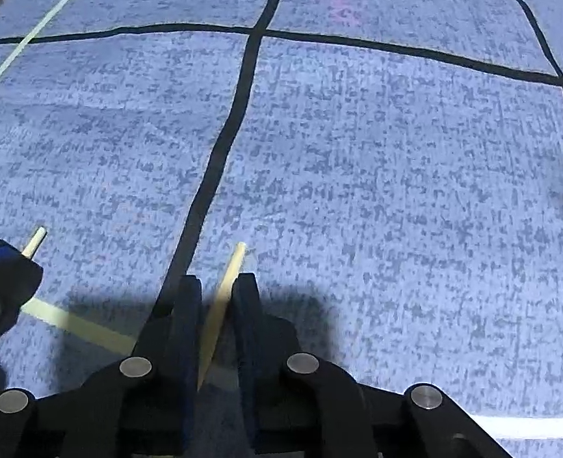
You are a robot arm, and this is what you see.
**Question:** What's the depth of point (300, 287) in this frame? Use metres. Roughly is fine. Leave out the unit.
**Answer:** 0.13

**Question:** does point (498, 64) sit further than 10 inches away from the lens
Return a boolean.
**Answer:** False

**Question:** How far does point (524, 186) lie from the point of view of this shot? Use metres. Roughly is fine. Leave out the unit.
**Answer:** 0.14

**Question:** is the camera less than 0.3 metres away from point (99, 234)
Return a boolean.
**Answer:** True

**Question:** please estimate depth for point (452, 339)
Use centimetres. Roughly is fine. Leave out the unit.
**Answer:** 12

